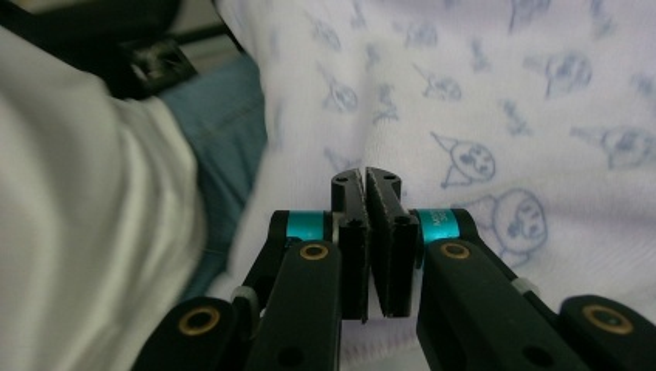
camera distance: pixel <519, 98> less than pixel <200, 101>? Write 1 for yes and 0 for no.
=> 1
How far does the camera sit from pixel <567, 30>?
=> About 7.2 in
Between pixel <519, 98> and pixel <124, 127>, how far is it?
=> About 11.4 in
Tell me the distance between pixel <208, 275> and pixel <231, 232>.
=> About 1.8 in
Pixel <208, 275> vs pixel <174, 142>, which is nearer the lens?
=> Pixel <208, 275>
